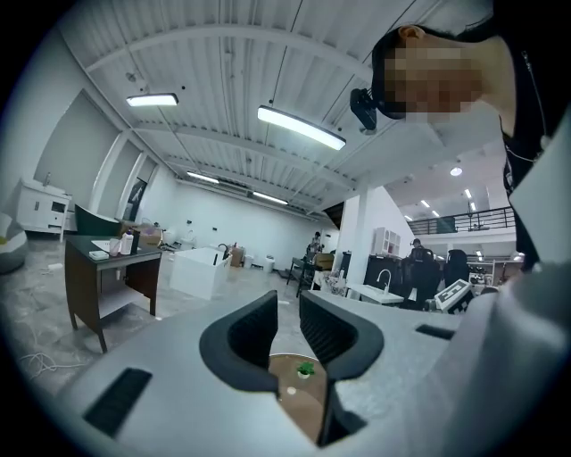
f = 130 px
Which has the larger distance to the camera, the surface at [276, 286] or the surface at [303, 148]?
the surface at [276, 286]
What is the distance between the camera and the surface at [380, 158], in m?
1.81 m
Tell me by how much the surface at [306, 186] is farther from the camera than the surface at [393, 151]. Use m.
1.98 m
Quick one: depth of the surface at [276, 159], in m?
2.34 m
